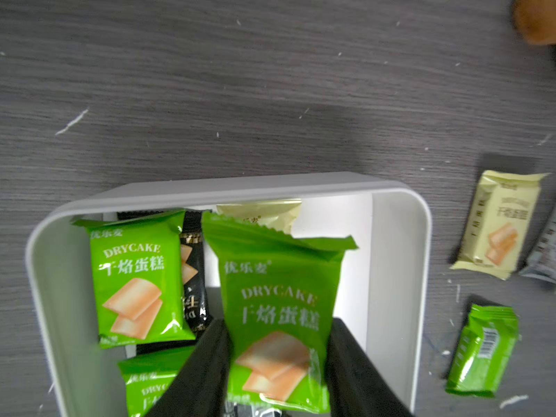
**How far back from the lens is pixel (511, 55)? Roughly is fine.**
About 17 centimetres

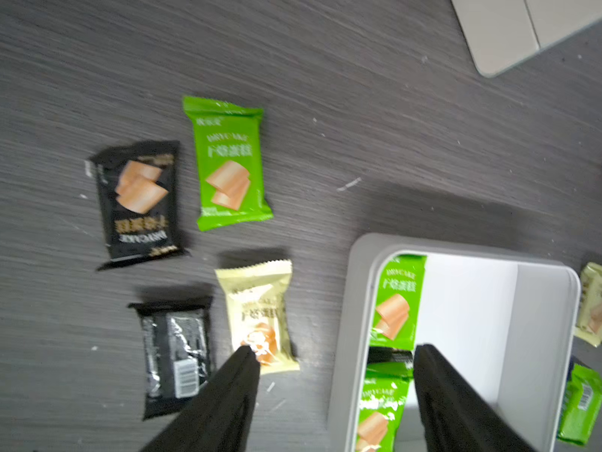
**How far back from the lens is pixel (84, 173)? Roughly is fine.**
About 19 centimetres

